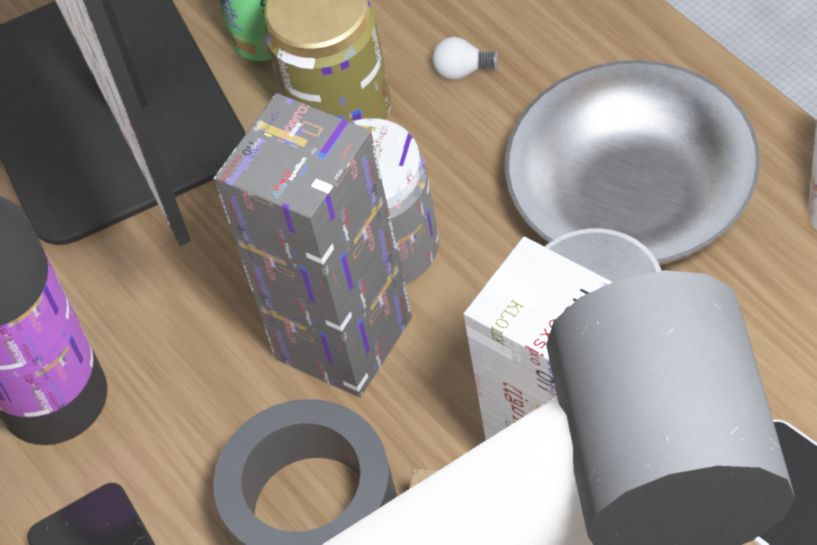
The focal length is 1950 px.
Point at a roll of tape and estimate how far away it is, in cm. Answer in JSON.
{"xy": [291, 444], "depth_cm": 126.5}
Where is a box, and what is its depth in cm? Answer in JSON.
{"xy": [317, 242], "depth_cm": 114.8}
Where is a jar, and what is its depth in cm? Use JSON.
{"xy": [328, 56], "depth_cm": 133.8}
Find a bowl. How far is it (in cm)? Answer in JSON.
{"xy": [634, 157], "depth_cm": 138.2}
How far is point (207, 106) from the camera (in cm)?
144.5
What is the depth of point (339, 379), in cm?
129.7
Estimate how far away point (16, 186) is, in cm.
142.5
